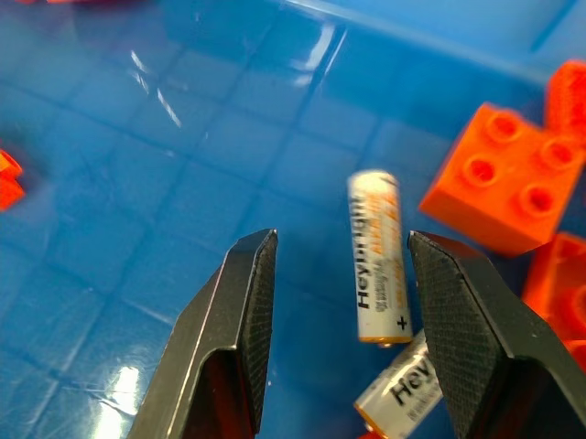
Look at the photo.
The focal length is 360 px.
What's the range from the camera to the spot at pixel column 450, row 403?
73 mm
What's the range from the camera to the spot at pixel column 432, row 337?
83 mm
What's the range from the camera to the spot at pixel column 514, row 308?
65 mm
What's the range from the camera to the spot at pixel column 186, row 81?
149 mm
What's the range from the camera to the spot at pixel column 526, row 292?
105 mm
